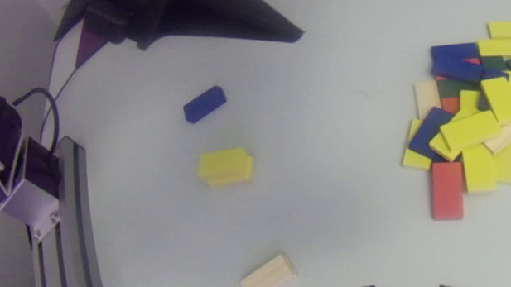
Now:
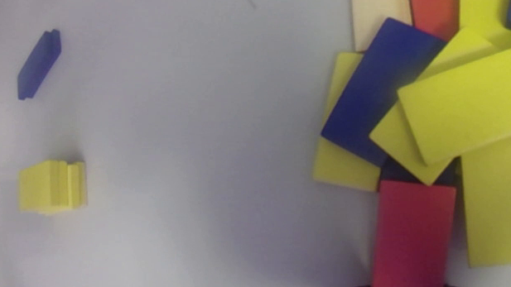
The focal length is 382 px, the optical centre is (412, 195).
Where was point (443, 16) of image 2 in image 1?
[454, 106]
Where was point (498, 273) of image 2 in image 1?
[480, 201]
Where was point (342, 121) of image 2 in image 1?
[415, 142]
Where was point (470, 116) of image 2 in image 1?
[465, 134]
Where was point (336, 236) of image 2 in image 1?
[410, 188]
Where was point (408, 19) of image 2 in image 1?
[440, 107]
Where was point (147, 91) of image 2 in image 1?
[308, 128]
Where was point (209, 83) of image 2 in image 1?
[348, 128]
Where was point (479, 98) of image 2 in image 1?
[468, 128]
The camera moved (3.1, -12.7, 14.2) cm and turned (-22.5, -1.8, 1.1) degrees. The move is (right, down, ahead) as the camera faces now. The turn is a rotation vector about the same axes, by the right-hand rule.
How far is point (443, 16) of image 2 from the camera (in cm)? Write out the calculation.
Same point in image 1: (454, 106)
Lens distortion: too large to triangulate
Depth ≈ 11.0 cm
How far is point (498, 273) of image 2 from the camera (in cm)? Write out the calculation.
Same point in image 1: (480, 201)
Lens distortion: small
With the camera's turn undone = (480, 201) rotated by (22.5, 1.8, -1.1) degrees = (497, 42)
Parallax in y = 42 - 273 = -231 px
Pixels from centre = 42 - 195 = -153 px
Depth = (focal length × move down - pixels from centre × move ahead) / parallax = (382 × (-12.7) - (-153) × 14.2) / (-231) = (-4851.4 - (-2172.6)) / (-231) = -2678.8 / (-231) = 11.6 cm
